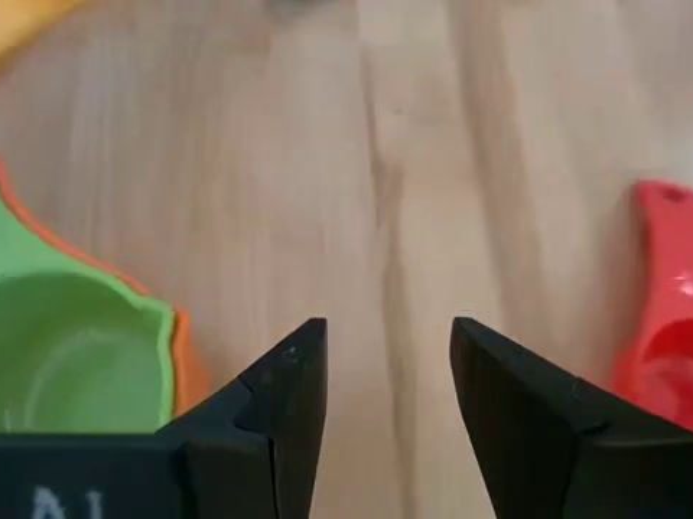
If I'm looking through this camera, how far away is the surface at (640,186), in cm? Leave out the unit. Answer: 21.4
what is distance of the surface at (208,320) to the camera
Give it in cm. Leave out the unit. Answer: 19.2
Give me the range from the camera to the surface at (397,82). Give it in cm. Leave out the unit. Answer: 23.5
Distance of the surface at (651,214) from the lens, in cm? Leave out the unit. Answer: 20.2
